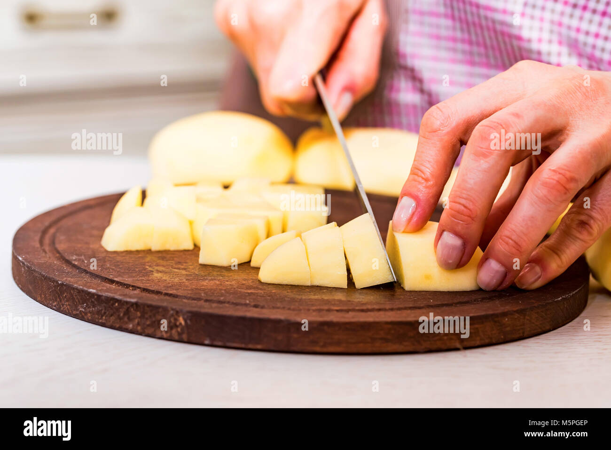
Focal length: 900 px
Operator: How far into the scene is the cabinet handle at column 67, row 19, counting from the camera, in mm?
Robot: Maybe 1082 mm.
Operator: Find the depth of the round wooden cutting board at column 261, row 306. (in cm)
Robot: 41.6 cm or so.
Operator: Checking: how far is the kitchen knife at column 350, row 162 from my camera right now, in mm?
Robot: Approximately 493 mm.
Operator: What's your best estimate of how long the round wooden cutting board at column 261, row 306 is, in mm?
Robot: 270 mm, roughly.
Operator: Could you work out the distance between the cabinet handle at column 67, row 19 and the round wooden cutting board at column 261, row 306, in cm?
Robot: Looks like 77.1 cm.
